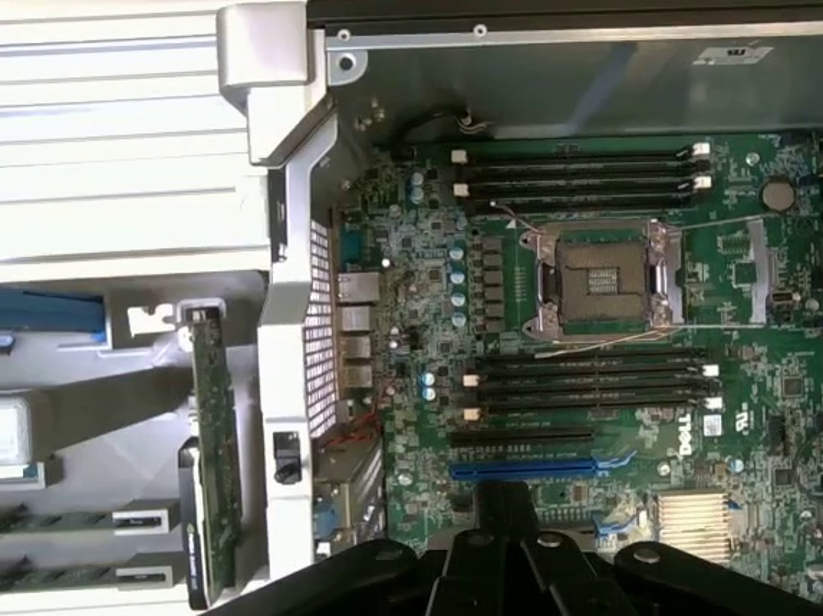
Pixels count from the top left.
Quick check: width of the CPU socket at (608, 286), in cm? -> around 9 centimeters
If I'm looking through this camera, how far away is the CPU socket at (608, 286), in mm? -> around 355 millimeters
